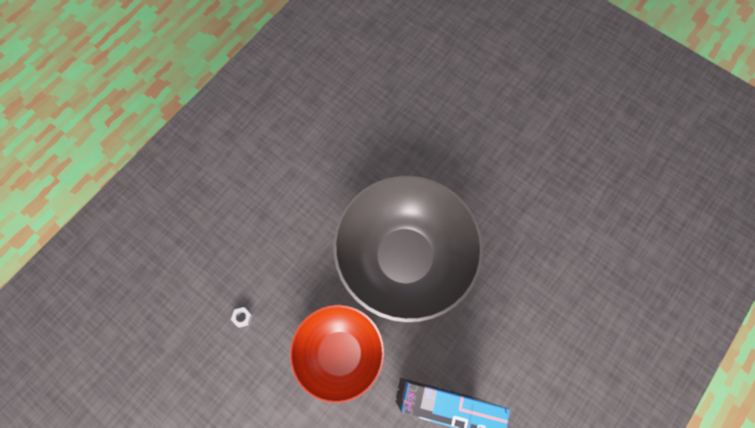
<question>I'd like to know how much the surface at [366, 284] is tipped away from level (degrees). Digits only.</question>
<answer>47</answer>
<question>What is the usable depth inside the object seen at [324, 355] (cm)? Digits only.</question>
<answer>3.8</answer>
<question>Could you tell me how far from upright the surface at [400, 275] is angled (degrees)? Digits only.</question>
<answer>90</answer>
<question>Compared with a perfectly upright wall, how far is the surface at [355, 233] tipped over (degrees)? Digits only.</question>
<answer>40</answer>
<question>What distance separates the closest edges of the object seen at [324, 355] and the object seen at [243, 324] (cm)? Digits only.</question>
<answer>6.4</answer>
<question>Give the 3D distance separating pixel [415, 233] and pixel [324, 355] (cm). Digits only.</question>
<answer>17.8</answer>
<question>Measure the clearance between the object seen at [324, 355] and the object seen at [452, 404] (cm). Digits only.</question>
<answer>2.4</answer>
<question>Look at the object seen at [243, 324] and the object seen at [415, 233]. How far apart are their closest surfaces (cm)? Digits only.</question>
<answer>11.8</answer>
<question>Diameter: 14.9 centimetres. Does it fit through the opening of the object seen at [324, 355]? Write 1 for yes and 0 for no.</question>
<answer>0</answer>
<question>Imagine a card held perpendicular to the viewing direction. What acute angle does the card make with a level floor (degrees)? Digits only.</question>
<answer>17</answer>
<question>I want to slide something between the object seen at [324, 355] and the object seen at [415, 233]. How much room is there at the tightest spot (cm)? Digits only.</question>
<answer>0.8</answer>
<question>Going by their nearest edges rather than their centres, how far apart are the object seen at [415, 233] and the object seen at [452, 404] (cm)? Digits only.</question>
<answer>5.7</answer>
